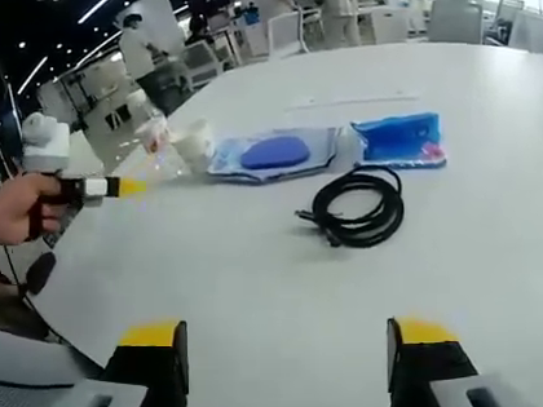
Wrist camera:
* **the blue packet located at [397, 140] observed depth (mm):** 337
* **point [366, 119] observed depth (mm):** 445
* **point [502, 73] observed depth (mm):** 481
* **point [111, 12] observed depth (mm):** 3798
